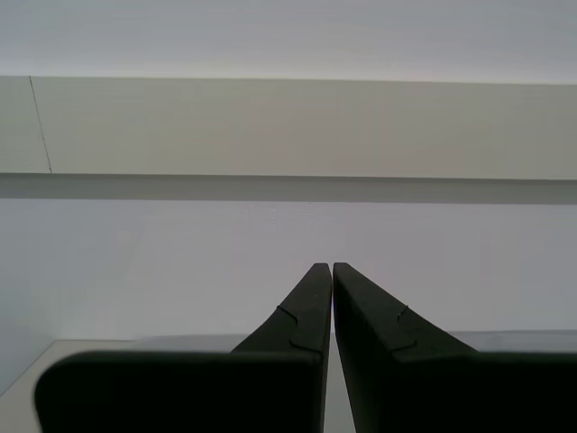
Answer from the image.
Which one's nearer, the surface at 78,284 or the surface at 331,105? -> The surface at 331,105.
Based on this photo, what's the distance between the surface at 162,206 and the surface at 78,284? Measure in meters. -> 0.214m.
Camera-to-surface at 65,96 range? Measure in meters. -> 0.464m.
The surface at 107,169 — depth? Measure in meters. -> 0.501m.
